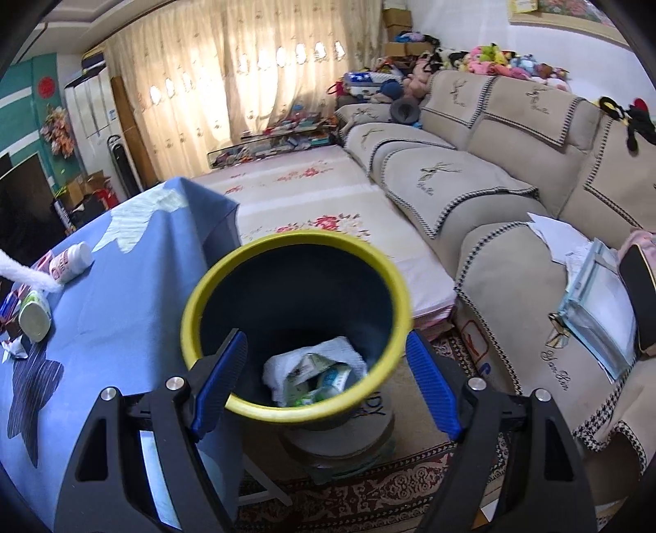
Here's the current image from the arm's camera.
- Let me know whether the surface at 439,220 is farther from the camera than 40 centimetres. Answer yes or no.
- Yes
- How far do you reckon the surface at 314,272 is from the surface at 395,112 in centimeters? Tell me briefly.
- Taking depth into account, the surface at 314,272 and the surface at 395,112 are 183.3 centimetres apart.
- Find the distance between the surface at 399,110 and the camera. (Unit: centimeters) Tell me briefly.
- The depth of the surface at 399,110 is 160.5 centimetres.
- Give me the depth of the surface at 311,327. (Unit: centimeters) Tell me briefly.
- The surface at 311,327 appears at a camera distance of 39.7 centimetres.
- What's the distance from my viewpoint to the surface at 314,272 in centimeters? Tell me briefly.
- From the lens, the surface at 314,272 is about 33.4 centimetres away.
